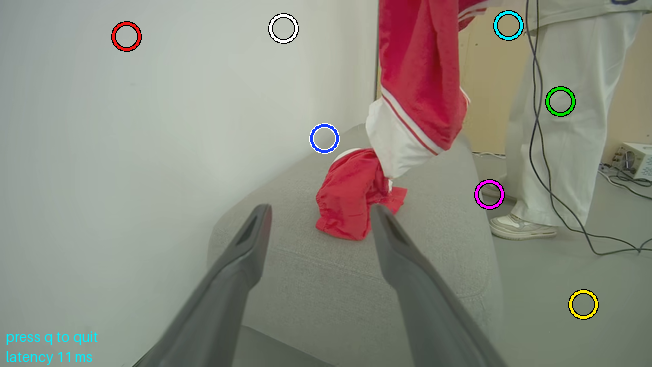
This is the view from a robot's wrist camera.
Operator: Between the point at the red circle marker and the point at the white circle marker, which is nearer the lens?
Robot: point at the red circle marker
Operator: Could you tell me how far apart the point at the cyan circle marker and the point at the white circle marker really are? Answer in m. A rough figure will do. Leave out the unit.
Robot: 1.40
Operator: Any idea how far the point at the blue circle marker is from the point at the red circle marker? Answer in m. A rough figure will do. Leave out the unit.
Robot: 0.82
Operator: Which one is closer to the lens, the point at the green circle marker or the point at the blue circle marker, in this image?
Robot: point at the green circle marker
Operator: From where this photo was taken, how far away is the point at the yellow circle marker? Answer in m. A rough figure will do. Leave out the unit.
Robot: 0.62
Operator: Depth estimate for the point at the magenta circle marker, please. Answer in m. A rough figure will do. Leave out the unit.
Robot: 1.08
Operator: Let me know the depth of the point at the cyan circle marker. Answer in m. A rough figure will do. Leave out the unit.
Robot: 1.36
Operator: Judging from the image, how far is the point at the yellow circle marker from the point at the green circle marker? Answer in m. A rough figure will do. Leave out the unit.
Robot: 0.56
